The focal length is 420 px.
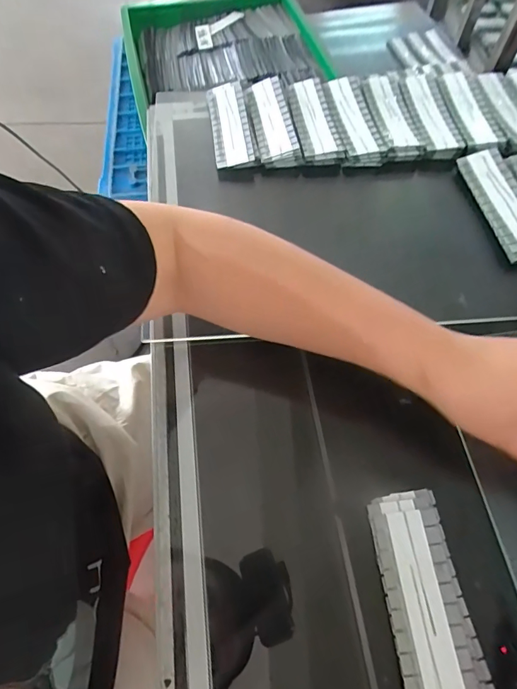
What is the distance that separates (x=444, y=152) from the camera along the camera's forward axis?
0.437 meters

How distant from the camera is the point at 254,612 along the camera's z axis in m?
0.530

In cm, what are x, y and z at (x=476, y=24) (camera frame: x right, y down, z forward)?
(64.0, -94.1, 122.7)

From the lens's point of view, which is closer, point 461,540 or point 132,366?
point 461,540

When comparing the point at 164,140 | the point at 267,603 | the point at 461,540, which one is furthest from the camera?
the point at 267,603

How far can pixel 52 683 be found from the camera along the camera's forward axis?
23.0 centimetres

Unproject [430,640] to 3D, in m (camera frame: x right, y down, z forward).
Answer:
(0.098, 0.169, 0.238)

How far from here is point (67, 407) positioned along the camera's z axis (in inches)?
17.56

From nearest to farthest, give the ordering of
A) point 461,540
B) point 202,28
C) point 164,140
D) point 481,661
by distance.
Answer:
1. point 481,661
2. point 461,540
3. point 164,140
4. point 202,28

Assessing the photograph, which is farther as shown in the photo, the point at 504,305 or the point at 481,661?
the point at 504,305

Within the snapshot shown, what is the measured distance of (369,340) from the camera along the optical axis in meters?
0.264

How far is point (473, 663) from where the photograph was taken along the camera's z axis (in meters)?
0.236

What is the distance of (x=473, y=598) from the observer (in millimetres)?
320

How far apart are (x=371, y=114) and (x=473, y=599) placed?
18.74 inches

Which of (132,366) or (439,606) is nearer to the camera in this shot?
(439,606)

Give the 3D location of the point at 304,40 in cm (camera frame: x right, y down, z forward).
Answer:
(9.8, -65.4, 89.7)

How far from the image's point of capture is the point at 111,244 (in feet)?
0.740

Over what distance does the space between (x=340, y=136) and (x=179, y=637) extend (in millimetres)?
464

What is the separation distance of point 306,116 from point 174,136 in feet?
0.493

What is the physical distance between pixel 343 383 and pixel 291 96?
0.340 m

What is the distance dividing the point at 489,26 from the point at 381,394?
4.712 feet

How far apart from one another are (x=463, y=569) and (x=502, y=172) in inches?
14.57

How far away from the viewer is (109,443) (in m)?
0.454
